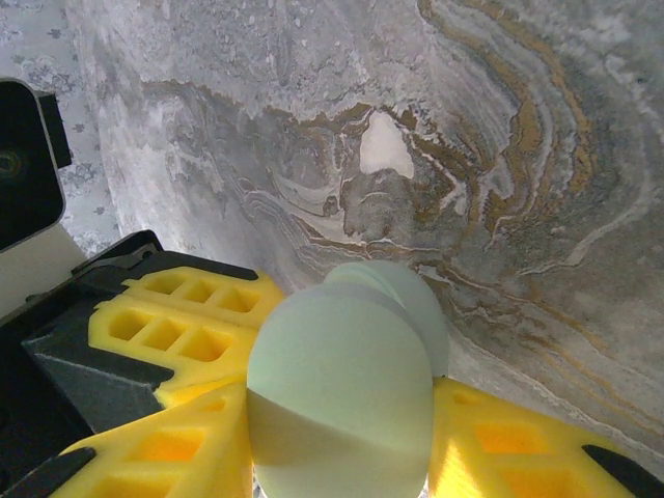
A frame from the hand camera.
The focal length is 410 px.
What's the depth to the surface at x=175, y=348? Use cm. 9.9
how far away is the surface at x=292, y=384 from the camera in this shot
Use cm. 8.1
What's the camera depth reading for the surface at x=388, y=104? Use cm. 10.8
Estimate how far from the lens the surface at x=54, y=122 is. Use cm. 12.0
Can you tell if the surface at x=80, y=123 is closer to the camera than the surface at x=587, y=63? Nope
Estimate depth: the surface at x=432, y=394. Use cm. 8.0
